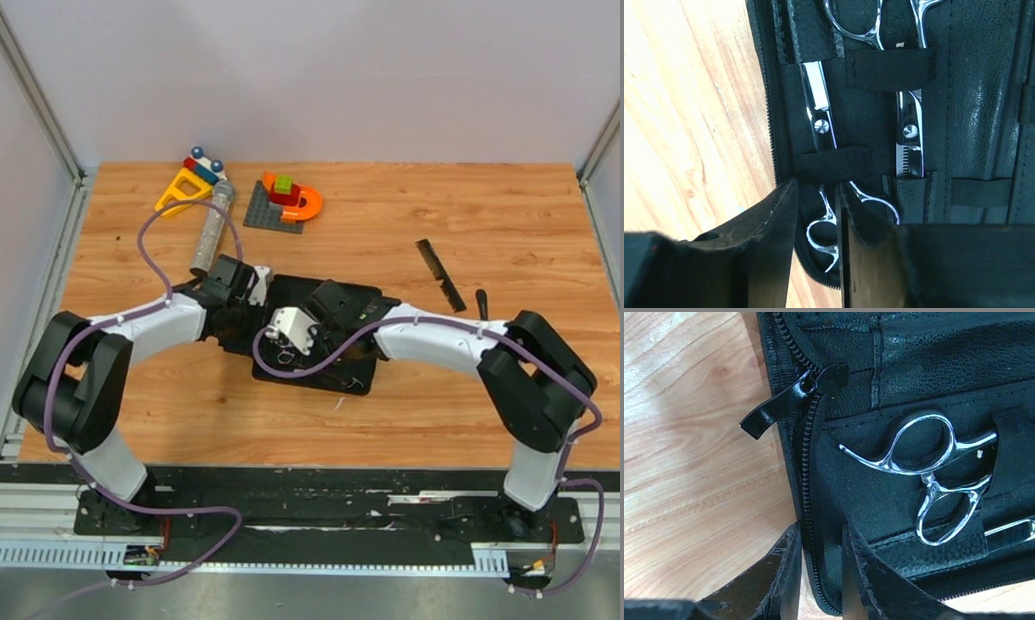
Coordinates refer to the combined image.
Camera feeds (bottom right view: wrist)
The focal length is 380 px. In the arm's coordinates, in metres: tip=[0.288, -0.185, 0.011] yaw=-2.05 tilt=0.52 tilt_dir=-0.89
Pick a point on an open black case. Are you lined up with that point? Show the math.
Open black case: pixel (970, 347)
Where the gripper would land: (821, 532)
Error right in the image ≈ 0.049 m
Error up in the image ≈ 0.070 m
Image right, in the arm's axes = (cos(yaw), sin(yaw)) = (cos(-2.05), sin(-2.05)) = (-0.461, -0.887)
Image up, in the arm's axes = (-sin(yaw), cos(yaw)) = (0.887, -0.461)
Move = error right * image right + error up * image up = 0.049 * (-0.461, -0.887) + 0.070 * (0.887, -0.461) = (0.040, -0.076) m
New position = tip + move = (0.288, -0.185) + (0.040, -0.076) = (0.328, -0.261) m
Length of the move = sqrt(0.040^2 + (-0.076)^2) = 0.086 m
Lined up (within 0.02 m)? 0.086 >= 0.02, so no
